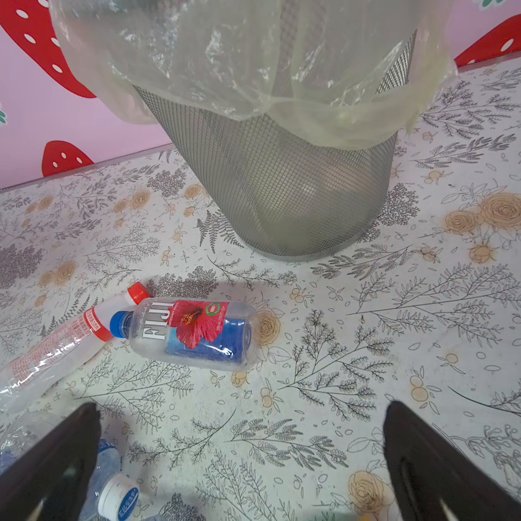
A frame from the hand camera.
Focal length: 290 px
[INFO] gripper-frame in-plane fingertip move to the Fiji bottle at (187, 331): left: 5.6 centimeters, down: 10.5 centimeters
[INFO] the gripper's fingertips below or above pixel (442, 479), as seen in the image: above
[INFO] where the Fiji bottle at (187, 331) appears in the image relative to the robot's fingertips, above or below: above
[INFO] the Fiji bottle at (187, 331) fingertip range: 20.4 centimeters
